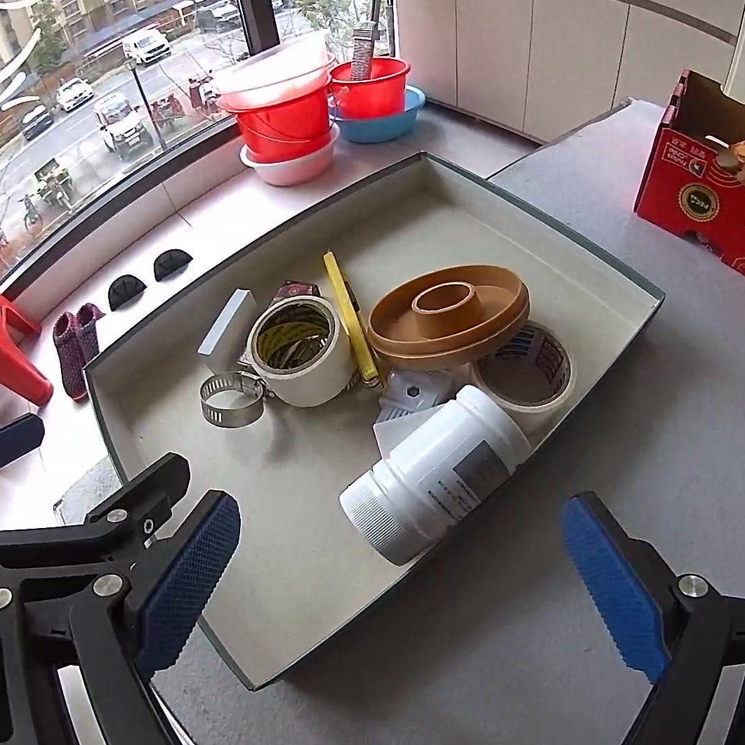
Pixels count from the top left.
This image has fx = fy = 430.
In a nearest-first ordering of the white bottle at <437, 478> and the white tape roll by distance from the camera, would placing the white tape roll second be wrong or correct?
correct
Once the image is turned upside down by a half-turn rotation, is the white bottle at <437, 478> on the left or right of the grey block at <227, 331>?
left
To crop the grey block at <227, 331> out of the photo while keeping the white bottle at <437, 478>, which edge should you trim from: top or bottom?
top
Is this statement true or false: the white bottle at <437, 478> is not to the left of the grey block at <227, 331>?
true
